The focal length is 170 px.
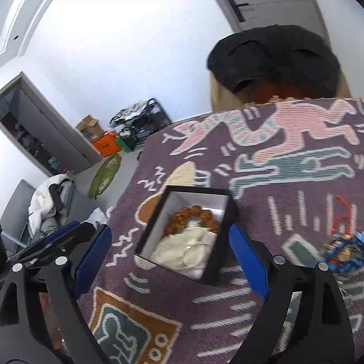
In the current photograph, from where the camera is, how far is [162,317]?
187 mm

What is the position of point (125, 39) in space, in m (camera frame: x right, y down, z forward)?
(-0.505, -1.370, 1.162)

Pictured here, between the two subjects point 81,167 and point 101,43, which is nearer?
point 101,43

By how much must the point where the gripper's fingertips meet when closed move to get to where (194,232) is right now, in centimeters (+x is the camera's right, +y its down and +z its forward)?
(2.5, 3.3, 9.6)

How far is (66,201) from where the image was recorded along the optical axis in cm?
122.9

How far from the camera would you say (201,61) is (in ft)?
4.191

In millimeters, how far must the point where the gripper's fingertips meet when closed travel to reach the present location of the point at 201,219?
122

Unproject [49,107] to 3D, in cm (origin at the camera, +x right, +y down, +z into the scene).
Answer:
(-190.3, -108.7, 178.0)

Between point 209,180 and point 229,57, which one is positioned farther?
point 229,57

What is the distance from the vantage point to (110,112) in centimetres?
198.3

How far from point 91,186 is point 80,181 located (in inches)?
24.07

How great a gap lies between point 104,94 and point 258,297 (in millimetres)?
2247

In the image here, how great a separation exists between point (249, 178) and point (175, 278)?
0.634 feet

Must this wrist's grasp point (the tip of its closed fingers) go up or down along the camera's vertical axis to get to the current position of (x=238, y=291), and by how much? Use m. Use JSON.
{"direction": "down", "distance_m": 0.101}

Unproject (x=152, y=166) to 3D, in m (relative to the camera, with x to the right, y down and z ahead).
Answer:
(-0.074, -0.038, 0.419)

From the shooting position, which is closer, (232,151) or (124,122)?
(232,151)

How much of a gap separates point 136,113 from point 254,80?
4.925ft

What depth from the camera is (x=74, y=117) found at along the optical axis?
206.6 centimetres

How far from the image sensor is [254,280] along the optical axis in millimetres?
73

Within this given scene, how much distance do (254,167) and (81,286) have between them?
0.944 feet

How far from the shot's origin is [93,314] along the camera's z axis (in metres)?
0.221

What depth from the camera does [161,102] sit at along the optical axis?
5.703 feet

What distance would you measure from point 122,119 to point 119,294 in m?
1.858

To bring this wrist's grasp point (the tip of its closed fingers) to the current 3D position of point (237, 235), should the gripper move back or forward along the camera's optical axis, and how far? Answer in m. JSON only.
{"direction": "back", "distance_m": 0.028}

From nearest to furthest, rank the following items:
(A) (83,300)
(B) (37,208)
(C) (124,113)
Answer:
(A) (83,300) < (B) (37,208) < (C) (124,113)

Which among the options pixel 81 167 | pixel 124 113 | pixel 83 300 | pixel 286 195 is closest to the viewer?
pixel 286 195

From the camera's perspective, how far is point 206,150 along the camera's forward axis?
1.201 ft
